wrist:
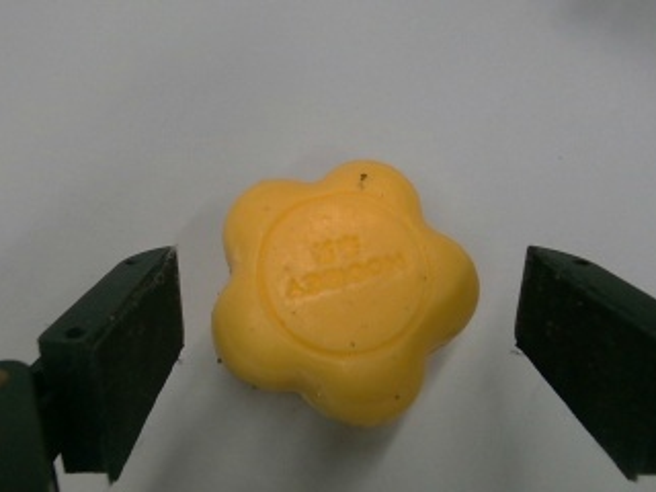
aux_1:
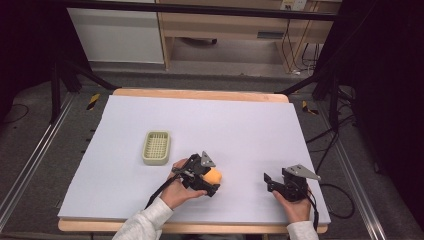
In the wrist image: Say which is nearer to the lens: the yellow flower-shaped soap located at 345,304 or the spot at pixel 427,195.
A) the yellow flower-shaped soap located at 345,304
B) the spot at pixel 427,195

A) the yellow flower-shaped soap located at 345,304

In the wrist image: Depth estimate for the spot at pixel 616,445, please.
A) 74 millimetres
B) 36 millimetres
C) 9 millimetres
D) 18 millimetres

A) 74 millimetres

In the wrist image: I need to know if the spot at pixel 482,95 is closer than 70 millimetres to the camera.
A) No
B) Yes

A) No

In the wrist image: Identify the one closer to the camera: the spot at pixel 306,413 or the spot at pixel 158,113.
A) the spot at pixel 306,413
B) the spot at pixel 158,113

A) the spot at pixel 306,413

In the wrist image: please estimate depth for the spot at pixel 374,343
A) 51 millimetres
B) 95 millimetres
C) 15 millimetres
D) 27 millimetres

B) 95 millimetres

